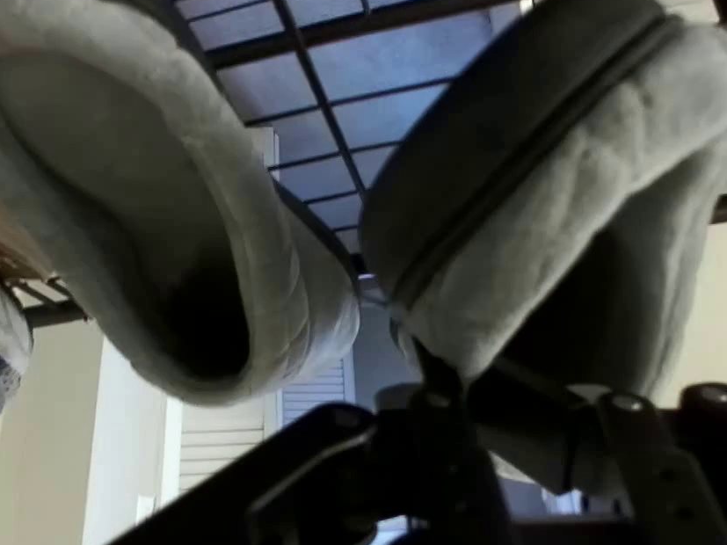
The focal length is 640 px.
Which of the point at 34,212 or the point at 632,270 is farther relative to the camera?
the point at 34,212

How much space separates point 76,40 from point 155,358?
126 millimetres

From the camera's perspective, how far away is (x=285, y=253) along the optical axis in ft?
0.764

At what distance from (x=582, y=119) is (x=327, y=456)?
76mm

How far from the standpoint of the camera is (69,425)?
1.232 metres

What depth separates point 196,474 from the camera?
1.558 metres

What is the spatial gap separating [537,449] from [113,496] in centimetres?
133.2

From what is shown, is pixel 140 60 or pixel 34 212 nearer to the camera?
pixel 140 60

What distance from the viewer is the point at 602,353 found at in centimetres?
16.8

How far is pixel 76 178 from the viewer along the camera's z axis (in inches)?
8.66

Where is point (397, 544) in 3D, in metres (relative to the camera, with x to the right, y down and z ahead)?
(0.005, 0.039, 0.091)

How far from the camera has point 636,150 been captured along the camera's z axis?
125 millimetres

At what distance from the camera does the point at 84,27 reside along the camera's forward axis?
162 mm

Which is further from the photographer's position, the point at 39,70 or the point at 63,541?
the point at 63,541

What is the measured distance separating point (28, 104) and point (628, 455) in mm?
182

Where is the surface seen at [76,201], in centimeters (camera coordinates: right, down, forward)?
(-10.1, -2.5, 22.5)

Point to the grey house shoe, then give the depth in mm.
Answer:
(547, 184), 123 mm

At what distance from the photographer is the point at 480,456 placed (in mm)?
101
